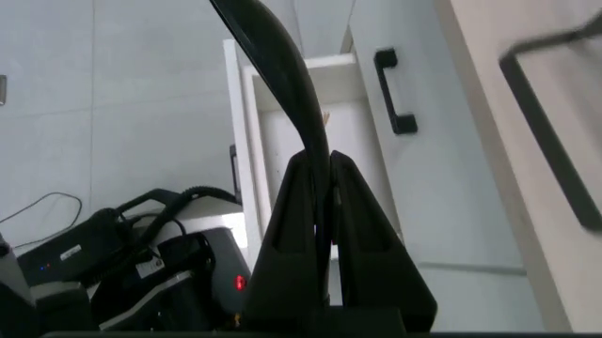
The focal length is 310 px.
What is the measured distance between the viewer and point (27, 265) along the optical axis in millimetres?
626

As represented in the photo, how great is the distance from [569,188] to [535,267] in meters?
0.05

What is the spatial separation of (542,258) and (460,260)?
113mm

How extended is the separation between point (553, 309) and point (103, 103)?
1241 millimetres

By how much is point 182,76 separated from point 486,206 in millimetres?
1063

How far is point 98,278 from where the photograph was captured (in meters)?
0.66

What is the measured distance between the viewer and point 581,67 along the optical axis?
0.19 m

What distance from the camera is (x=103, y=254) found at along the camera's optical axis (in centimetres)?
63.5

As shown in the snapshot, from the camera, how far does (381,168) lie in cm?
59.9

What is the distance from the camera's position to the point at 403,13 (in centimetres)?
30.0

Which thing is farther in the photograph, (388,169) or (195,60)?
(195,60)

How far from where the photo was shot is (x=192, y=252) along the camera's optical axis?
2.418 feet

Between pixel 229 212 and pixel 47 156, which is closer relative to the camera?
pixel 229 212

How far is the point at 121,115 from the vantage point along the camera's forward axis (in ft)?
3.40

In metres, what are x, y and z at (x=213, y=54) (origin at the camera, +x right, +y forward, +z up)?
(-0.300, 1.077, 0.412)

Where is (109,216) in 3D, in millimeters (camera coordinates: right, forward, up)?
(-410, 657, -100)
